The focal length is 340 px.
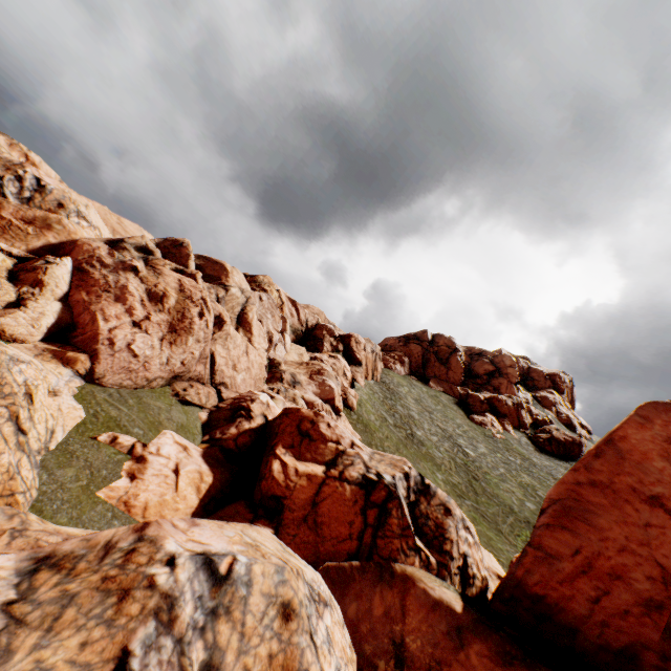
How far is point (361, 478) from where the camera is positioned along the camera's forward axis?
1402cm

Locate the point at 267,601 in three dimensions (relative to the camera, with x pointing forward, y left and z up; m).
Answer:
(6.12, 1.23, -4.85)

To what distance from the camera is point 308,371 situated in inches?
1261

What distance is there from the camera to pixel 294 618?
20.3 feet

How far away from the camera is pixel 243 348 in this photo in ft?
73.6

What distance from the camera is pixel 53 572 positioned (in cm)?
504

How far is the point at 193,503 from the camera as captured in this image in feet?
40.3

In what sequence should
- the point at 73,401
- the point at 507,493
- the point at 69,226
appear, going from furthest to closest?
the point at 507,493, the point at 69,226, the point at 73,401

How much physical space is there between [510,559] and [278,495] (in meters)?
22.7

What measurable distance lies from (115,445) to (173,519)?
640cm

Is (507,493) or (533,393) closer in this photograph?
(507,493)

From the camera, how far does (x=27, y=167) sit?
57.3m

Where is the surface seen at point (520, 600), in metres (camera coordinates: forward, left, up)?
(12.20, -6.73, -9.63)

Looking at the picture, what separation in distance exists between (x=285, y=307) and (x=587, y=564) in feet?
116

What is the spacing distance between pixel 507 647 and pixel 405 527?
498 cm

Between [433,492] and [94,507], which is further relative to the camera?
[433,492]

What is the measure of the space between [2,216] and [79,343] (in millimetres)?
7598

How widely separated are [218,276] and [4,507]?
664 inches

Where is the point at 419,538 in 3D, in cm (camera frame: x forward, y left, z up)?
(1374, -346, -831)

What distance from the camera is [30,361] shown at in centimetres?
1024

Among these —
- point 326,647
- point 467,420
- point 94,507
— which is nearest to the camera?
point 326,647

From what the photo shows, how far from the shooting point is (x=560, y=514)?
13.8 metres

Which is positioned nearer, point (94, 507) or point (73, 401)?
point (94, 507)
